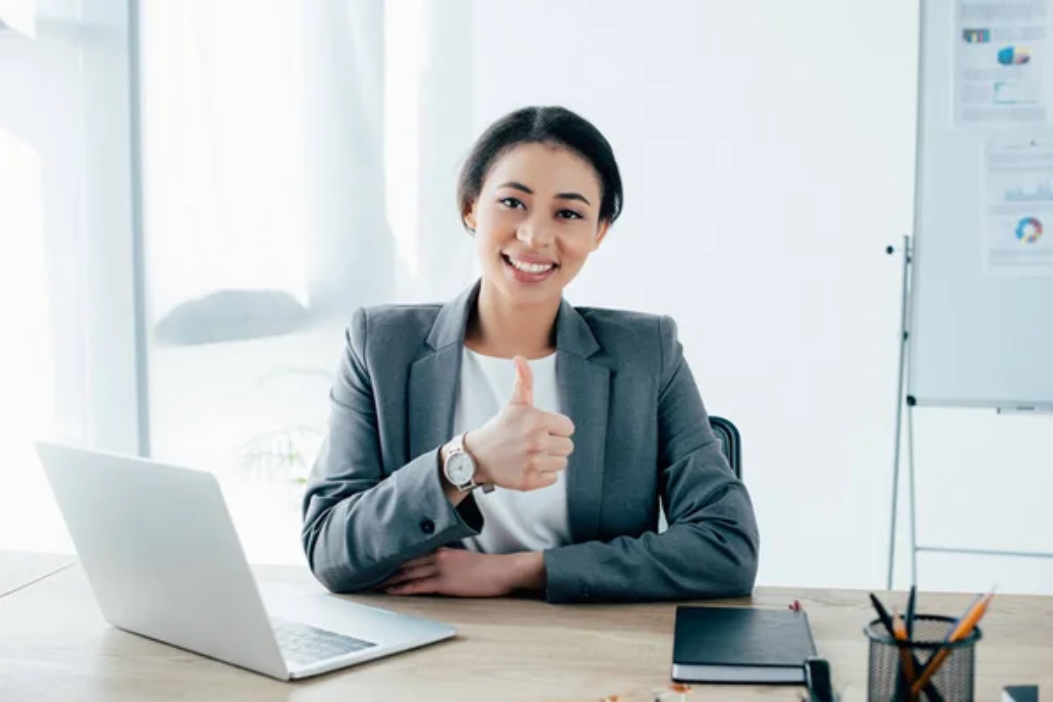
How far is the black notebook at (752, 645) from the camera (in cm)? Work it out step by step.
Edges: (672, 645), (815, 647)
Physical size parallel to the image plane ~ 15.6 cm
Size in pixels = sqrt((815 - 672)**2 + (647 - 645)**2) = 143 px
Focal length ~ 1190 px
Distance from the camera = focal length * physical size / size in pixels = 1190 * 15.6 / 143 = 129.8 cm
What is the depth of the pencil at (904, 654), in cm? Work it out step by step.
Edges: (900, 617), (902, 701)
Physical size parallel to the image plane ~ 7.2 cm
Size in pixels = sqrt((902 - 900)**2 + (701 - 617)**2) = 84 px
Distance from the camera = focal length * physical size / size in pixels = 1190 * 7.2 / 84 = 102.0 cm
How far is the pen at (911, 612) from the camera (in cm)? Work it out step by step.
Edges: (914, 584), (908, 638)
Physical size parallel to the image plane ~ 4.7 cm
Size in pixels = sqrt((914 - 908)**2 + (638 - 584)**2) = 54 px
Distance from the camera = focal length * physical size / size in pixels = 1190 * 4.7 / 54 = 103.6 cm
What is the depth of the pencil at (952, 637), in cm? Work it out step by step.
Edges: (993, 590), (913, 694)
Physical size parallel to the image plane ~ 11.1 cm
Size in pixels = sqrt((993 - 913)**2 + (694 - 590)**2) = 131 px
Distance from the camera = focal length * physical size / size in pixels = 1190 * 11.1 / 131 = 100.8 cm
